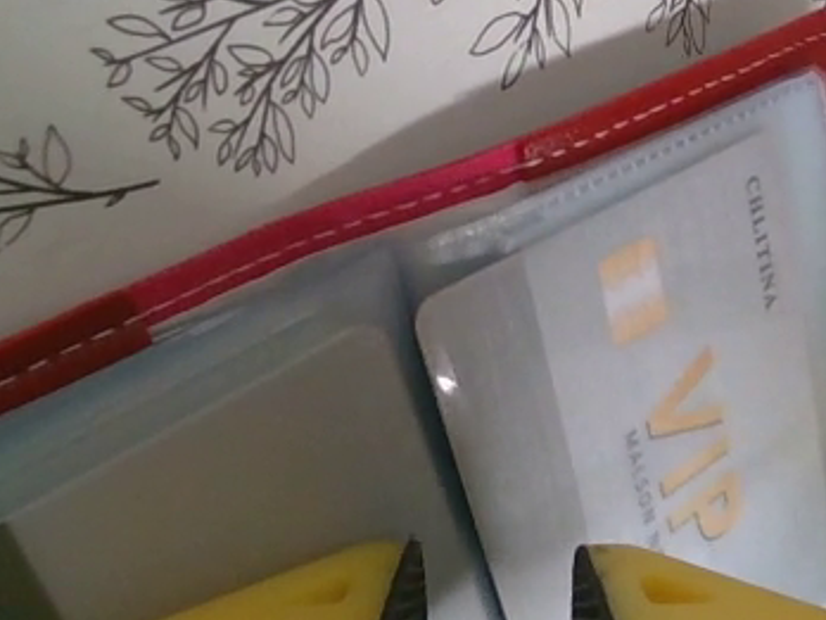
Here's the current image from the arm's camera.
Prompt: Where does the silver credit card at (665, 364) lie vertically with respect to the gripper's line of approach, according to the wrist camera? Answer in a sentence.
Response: The gripper's vertical error to the silver credit card at (665, 364), expressed in its own frame, is 1.2cm up.

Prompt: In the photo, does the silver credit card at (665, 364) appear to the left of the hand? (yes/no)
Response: no

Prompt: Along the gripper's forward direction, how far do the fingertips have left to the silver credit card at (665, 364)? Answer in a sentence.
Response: In the pointing direction, the distance still to close between the jaws and the silver credit card at (665, 364) is 2.2cm.

